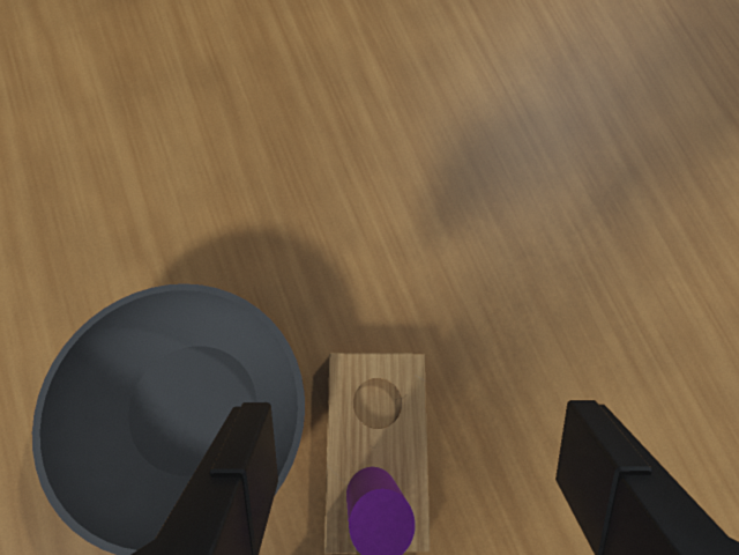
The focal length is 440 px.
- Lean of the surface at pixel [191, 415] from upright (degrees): 90°
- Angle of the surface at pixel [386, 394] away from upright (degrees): 90°
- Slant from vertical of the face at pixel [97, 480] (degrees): 44°
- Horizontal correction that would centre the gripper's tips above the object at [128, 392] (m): 0.08 m
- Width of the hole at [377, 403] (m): 0.02 m
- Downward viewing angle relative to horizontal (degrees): 75°
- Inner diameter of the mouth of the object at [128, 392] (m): 0.09 m
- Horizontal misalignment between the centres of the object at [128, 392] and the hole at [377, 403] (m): 0.07 m
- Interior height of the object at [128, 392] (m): 0.02 m
